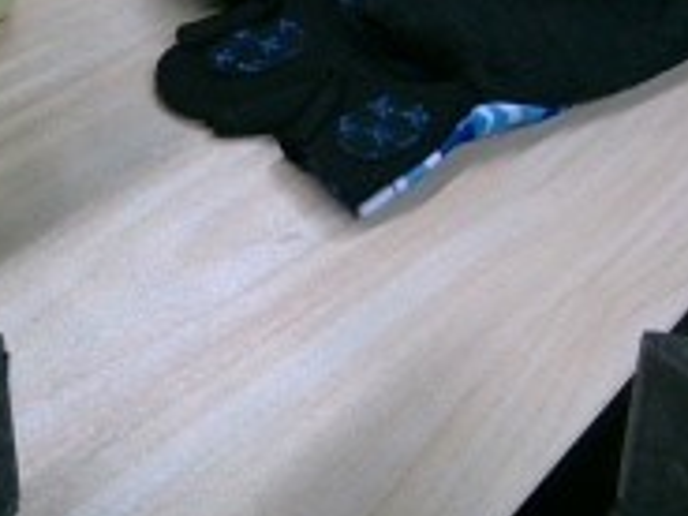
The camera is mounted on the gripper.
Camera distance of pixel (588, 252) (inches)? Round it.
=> 6 in.
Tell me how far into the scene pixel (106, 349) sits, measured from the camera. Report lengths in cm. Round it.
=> 12 cm.
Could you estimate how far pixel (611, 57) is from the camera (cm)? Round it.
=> 18 cm.
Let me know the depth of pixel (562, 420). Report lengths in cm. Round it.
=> 14 cm.
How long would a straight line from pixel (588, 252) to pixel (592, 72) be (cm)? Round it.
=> 4 cm.
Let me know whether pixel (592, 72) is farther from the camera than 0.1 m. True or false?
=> True.
